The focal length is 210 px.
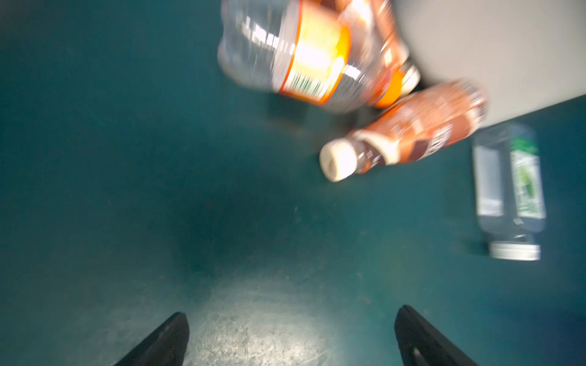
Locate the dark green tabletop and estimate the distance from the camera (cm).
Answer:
(253, 316), 16.1 cm

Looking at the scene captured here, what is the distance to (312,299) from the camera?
0.18 metres

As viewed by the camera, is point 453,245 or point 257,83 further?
point 453,245

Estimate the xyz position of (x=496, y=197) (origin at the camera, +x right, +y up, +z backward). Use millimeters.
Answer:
(287, 2, -282)

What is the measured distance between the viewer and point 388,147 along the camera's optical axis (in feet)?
0.58

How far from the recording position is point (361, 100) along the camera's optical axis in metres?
0.17

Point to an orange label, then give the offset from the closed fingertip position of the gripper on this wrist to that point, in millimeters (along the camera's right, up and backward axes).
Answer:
(319, 54), offset (21, 142, -44)

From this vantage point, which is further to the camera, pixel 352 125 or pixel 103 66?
pixel 352 125

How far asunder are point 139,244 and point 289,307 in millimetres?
121

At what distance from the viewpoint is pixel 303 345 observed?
17.3 cm

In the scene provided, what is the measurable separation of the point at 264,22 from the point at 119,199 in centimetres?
14.2

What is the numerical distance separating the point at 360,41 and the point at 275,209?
0.14 metres

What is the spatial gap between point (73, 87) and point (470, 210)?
16.31 inches

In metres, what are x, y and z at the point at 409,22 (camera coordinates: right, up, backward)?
(0.130, 0.177, -0.220)

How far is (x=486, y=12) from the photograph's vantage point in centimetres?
17.7

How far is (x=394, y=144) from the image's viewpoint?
0.577 ft

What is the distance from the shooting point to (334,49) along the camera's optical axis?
0.459ft

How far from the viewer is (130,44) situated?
0.486ft
